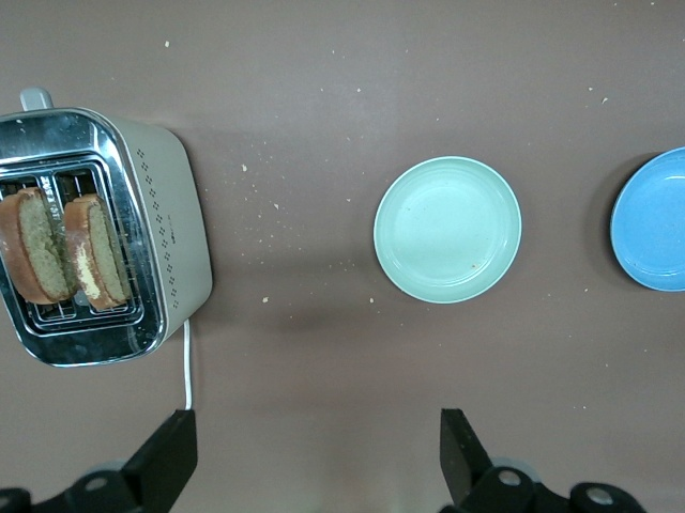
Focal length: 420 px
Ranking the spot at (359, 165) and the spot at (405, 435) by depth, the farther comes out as the spot at (405, 435).
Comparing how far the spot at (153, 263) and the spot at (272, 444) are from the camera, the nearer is the spot at (153, 263).
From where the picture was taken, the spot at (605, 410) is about 642 millimetres away.
